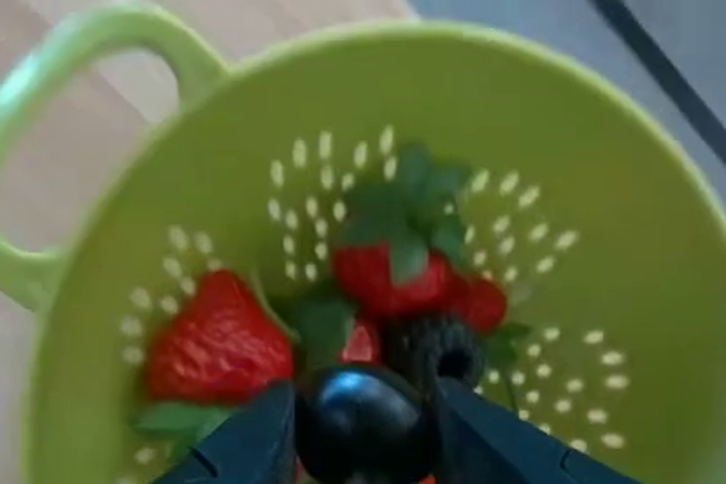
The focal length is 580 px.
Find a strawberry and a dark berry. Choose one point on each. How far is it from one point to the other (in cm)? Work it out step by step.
Strawberry: at (220, 356), depth ≈ 12.1 cm
Dark berry: at (367, 439), depth ≈ 9.3 cm
Difference across the image ≈ 3.1 cm
Depth difference = 12.1 - 9.3 = 2.8 cm
Distance = sqrt(difference across the image^2 + depth difference^2) = sqrt(3.1^2 + 2.8^2) = 4.2 cm
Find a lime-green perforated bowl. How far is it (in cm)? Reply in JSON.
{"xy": [640, 377], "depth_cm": 14.5}
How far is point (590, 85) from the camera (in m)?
0.12
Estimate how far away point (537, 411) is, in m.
0.17
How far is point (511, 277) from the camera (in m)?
0.16
